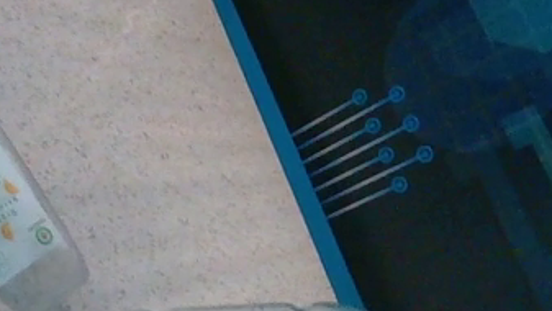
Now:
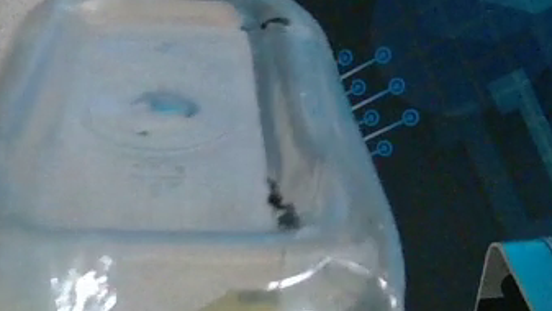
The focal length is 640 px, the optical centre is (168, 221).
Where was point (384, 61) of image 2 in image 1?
[397, 99]
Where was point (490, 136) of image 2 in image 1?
[504, 171]
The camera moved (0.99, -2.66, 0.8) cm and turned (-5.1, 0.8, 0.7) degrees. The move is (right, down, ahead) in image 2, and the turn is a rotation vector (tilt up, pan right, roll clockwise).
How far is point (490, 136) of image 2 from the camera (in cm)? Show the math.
Same point in image 1: (504, 171)
Lens distortion: small
Corrected for the turn = (504, 171) rotated by (5.1, -0.8, -0.7) degrees = (495, 110)
Parallax in y = 110 − 136 = -26 px
Pixels from centre = 110 − 221 = -111 px
Depth = (focal length × move down − pixels from centre × move ahead) ÷ parallax = (640 × (-2.66) − (-111) × 0.8) ÷ (-26) = (-1702.4 − (-88.8)) ÷ (-26) = -1613.6 ÷ (-26) = 62.1 cm
